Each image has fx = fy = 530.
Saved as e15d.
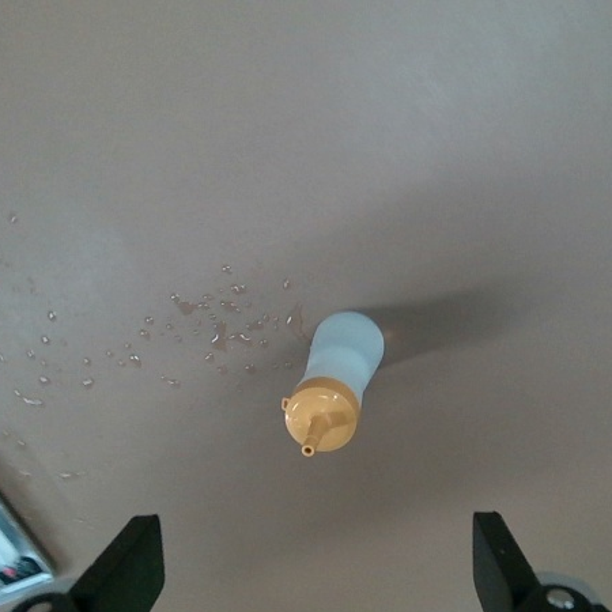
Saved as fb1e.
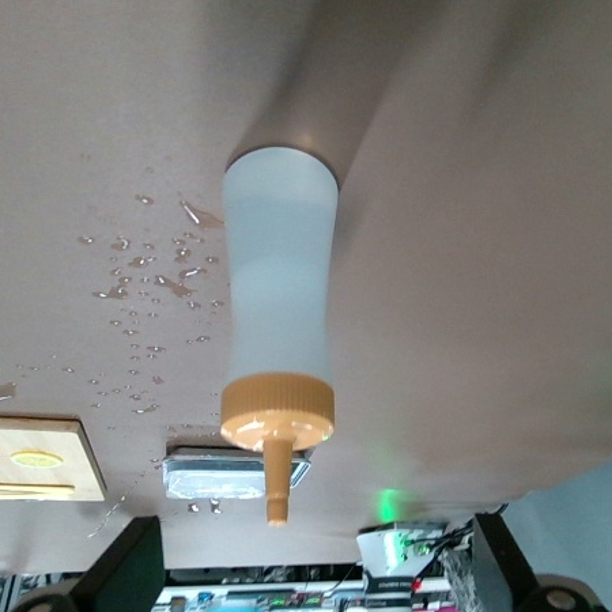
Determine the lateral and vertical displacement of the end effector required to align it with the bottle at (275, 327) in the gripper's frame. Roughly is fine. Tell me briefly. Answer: 2 cm left and 5 cm up should do it.
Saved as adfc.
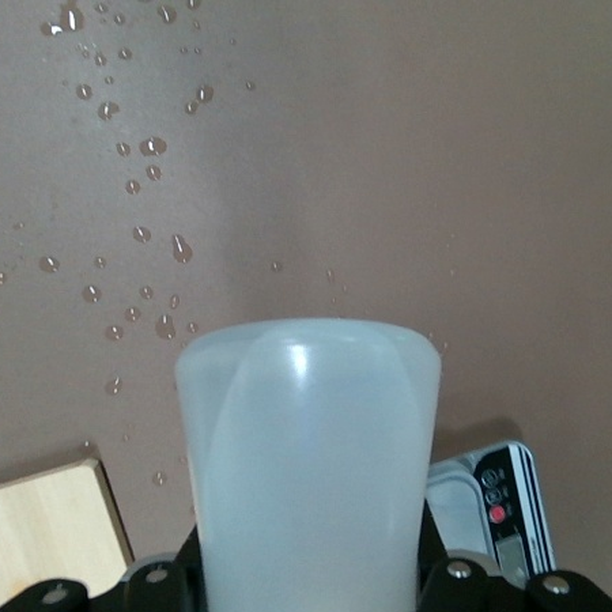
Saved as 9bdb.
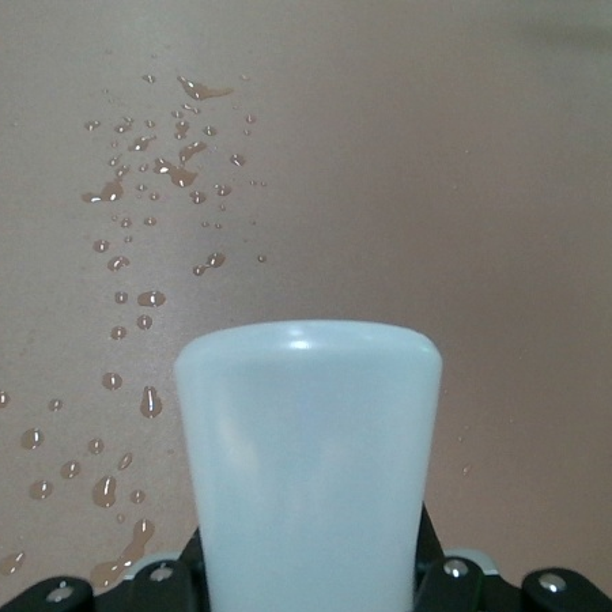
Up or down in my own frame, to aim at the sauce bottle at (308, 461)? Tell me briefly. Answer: Up, in the image.
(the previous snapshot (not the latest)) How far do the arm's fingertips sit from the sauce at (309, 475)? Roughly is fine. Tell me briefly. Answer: I'd put it at 6 cm.
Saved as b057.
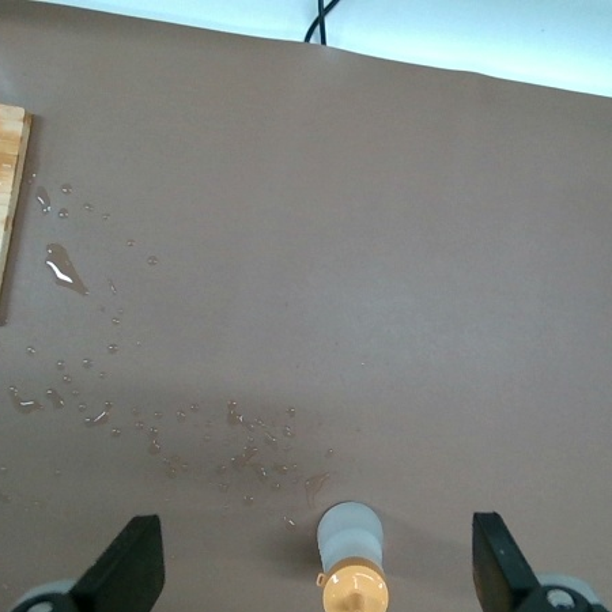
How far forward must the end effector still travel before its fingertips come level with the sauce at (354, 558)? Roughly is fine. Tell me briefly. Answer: 25 cm.
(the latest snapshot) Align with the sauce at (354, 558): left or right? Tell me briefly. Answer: The answer is right.
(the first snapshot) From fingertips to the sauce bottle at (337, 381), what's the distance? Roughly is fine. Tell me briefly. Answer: The sauce bottle at (337, 381) is 23 cm away.
